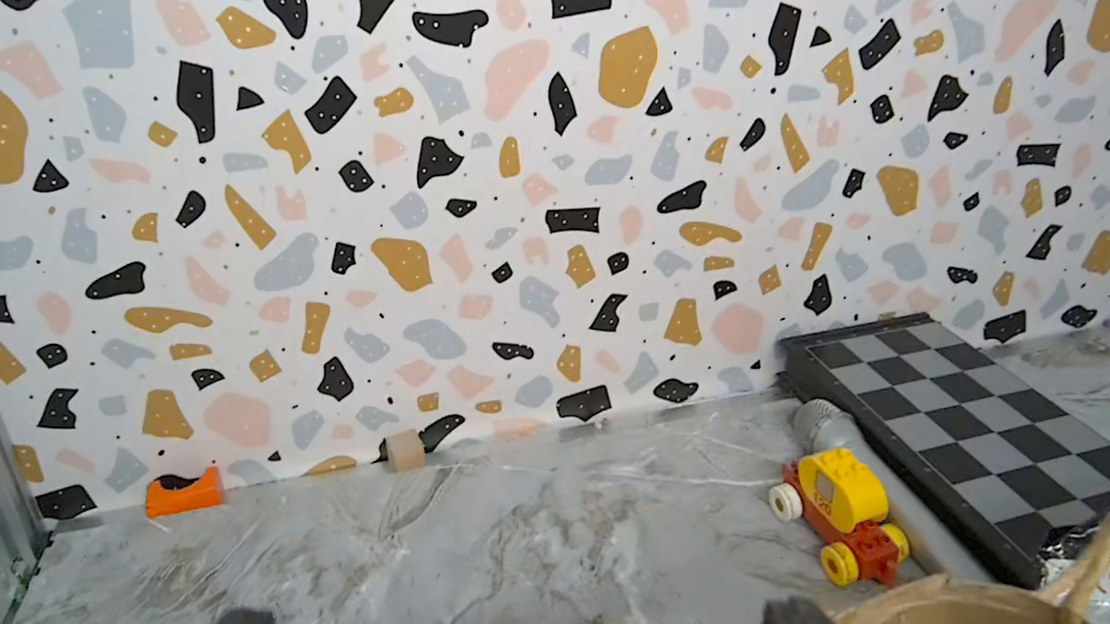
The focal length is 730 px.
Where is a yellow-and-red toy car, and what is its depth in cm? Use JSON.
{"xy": [828, 490], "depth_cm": 55.9}
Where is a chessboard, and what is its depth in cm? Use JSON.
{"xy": [1015, 473], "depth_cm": 58.1}
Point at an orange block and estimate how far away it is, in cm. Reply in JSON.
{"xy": [179, 494], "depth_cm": 64.0}
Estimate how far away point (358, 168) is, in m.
0.599
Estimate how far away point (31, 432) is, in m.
0.608
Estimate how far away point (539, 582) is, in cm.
56.0
